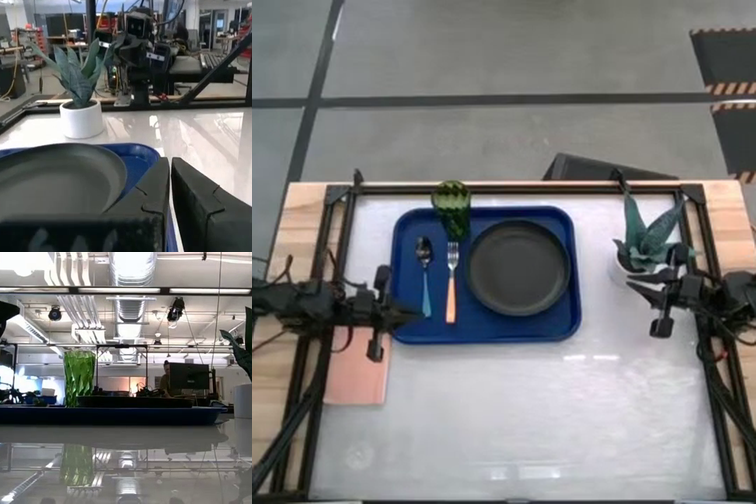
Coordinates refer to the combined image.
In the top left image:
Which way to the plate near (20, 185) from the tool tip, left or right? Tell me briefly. Measured against the claw, the plate near (20, 185) lies left.
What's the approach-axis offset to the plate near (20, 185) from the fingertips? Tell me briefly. The approach depth from the fingertips to the plate near (20, 185) is about 22.5 cm.
